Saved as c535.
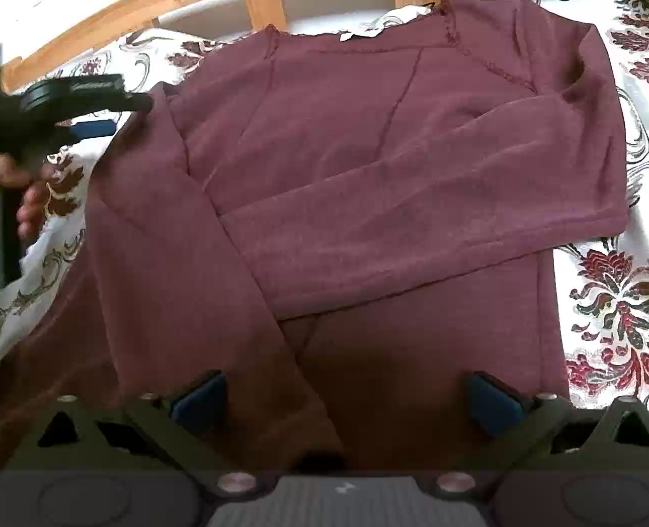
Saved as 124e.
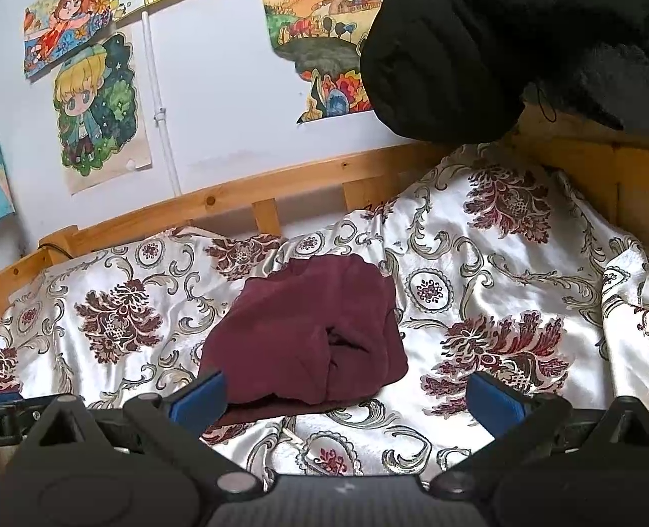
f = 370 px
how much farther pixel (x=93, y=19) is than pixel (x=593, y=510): 620 millimetres
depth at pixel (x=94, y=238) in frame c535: 246 millimetres
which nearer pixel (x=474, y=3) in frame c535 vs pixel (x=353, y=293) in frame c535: pixel (x=353, y=293) in frame c535
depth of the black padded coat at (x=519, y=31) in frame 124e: 360 millimetres
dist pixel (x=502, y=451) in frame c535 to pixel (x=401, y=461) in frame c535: 88 millimetres
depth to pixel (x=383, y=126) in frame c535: 256 millimetres
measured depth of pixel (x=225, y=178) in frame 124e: 821 millimetres
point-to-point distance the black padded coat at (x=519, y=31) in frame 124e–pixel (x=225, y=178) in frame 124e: 668 millimetres
